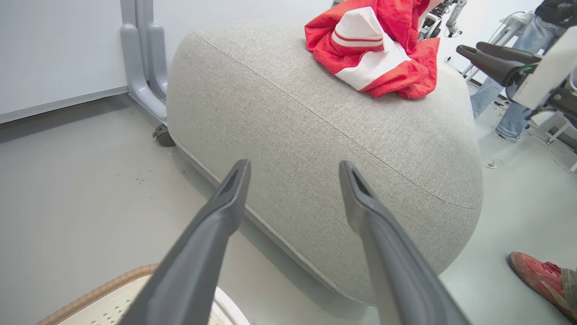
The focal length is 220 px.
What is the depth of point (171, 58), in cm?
64.1
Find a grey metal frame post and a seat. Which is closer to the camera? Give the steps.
Grey metal frame post: at (144, 68), depth ≈ 59.8 cm
Seat: at (316, 112), depth ≈ 28.9 cm
Depths: 28.9 < 59.8
Answer: seat
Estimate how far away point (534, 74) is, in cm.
26.2
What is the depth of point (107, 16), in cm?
46.2
